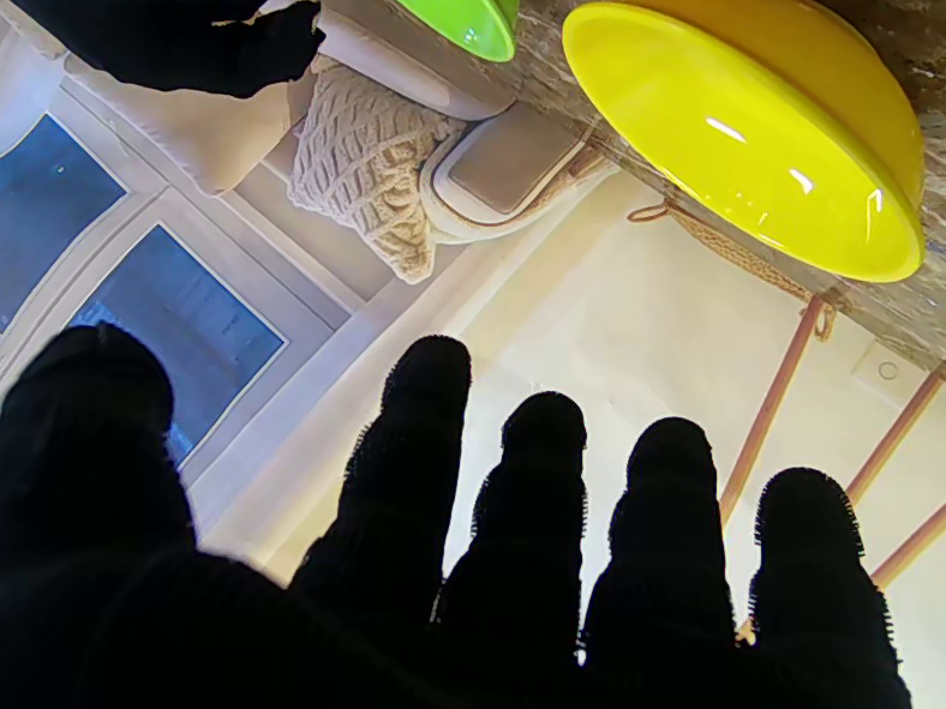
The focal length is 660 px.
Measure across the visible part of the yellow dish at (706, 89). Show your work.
Actual size ≈ 10.6 cm
Opposite edges: (618, 2), (918, 214)
Apparent size = √((918 - 618)² + (214 - 2)²) = 367 px
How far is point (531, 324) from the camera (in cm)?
55.8
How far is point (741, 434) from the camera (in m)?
0.505
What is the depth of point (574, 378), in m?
0.535
